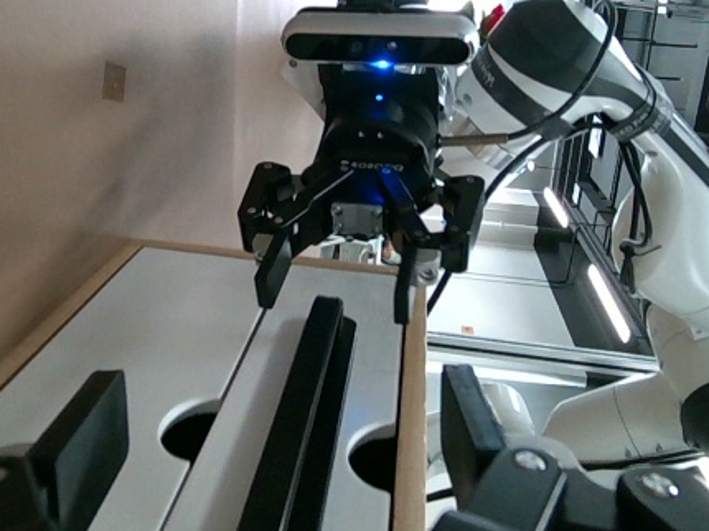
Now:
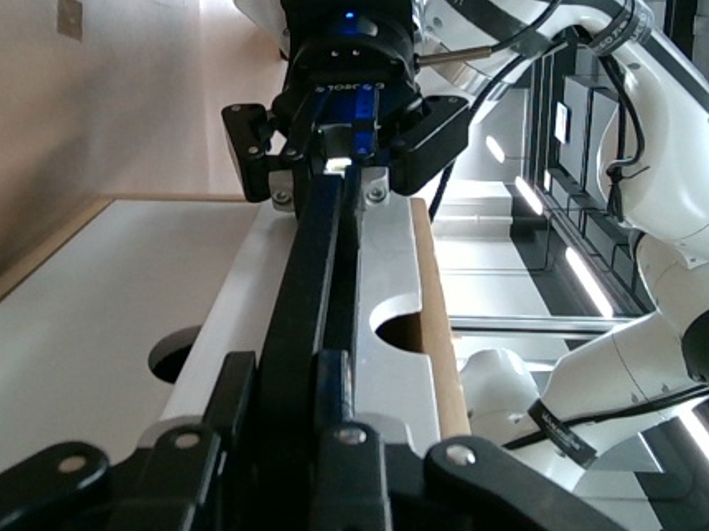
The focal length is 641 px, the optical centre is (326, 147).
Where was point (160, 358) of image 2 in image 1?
[172, 432]
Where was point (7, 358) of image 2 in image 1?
[39, 418]
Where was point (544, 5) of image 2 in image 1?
[567, 96]
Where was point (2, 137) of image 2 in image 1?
[47, 203]
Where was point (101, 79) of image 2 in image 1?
[139, 132]
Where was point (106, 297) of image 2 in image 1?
[128, 359]
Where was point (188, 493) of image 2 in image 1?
on the gripper
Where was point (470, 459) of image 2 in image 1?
on the gripper
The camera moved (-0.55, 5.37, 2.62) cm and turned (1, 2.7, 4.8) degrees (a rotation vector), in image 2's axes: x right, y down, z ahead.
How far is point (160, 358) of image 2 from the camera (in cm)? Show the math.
In image 1: (172, 432)
Lens distortion: small
Without the rotation = (172, 432) rotated by (-1, -2.7, -4.8) degrees = (164, 462)
Parallax in y = 462 - 358 = 104 px
Pixels from centre = 462 - 147 = 315 px
Depth = (focal length × move down - pixels from centre × move ahead) / parallax = (641 × 5.37 - 315 × 2.62) / 104 = (3442.17 - 825.3) / 104 = 2616.87 / 104 = 25.2 cm
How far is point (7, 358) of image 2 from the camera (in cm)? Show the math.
In image 1: (39, 418)
Lens distortion: small
Without the rotation = (39, 418) rotated by (-1, -2.7, -4.8) degrees = (25, 463)
Parallax in y = 463 - 358 = 105 px
Pixels from centre = 463 - 147 = 316 px
Depth = (focal length × move down - pixels from centre × move ahead) / parallax = (641 × 5.37 - 316 × 2.62) / 105 = (3442.17 - 827.92) / 105 = 2614.25 / 105 = 24.9 cm
